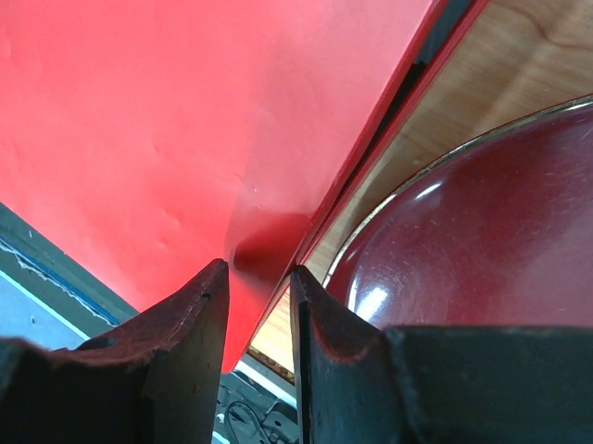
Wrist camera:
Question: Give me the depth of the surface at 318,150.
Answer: The camera is 0.119 metres from the surface at 318,150.

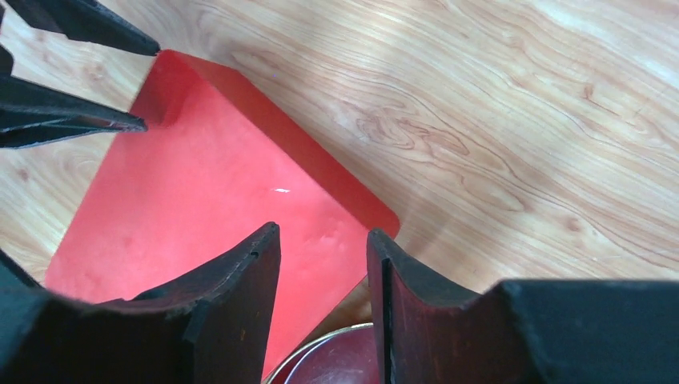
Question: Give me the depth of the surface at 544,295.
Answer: The camera is 0.033 metres from the surface at 544,295.

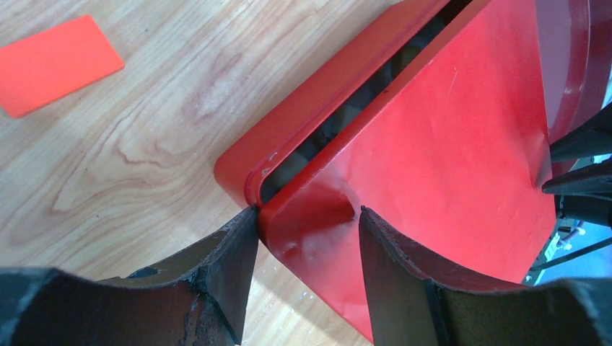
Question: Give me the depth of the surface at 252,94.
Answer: The camera is 0.194 metres from the surface at 252,94.

